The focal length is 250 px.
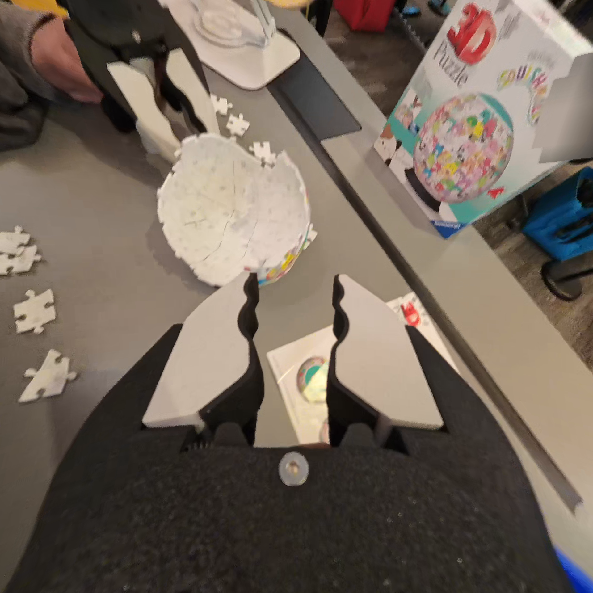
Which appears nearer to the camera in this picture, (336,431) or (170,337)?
(170,337)

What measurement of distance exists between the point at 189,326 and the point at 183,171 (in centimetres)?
18.6

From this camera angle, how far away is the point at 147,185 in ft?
0.940

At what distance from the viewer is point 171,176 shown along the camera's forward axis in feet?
0.696

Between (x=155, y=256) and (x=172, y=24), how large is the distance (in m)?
0.212

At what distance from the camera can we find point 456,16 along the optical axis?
258 mm

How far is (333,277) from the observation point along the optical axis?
306mm

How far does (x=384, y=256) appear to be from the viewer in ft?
1.105

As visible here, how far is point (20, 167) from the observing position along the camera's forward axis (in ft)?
0.845

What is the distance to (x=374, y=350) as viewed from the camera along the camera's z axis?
8.1 centimetres

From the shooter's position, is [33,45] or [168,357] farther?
[33,45]

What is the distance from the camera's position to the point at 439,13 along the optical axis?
227.6 centimetres

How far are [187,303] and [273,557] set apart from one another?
24.2 cm

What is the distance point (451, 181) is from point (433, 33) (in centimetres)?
292.0

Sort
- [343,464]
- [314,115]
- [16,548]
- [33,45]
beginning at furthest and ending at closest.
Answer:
1. [314,115]
2. [33,45]
3. [16,548]
4. [343,464]

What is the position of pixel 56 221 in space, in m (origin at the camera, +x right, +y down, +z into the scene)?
(-0.239, -0.075, 0.249)

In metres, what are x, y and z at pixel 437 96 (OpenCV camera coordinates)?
(0.172, -0.243, 0.303)
